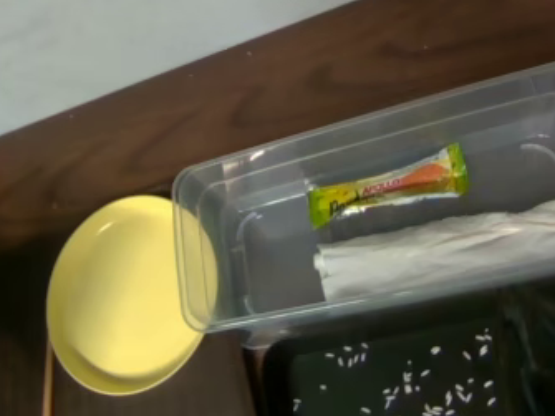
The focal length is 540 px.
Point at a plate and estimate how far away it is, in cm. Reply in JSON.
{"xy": [125, 342], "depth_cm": 51.4}
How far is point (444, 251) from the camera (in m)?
0.414
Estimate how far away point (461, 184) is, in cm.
43.9
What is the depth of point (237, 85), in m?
0.593
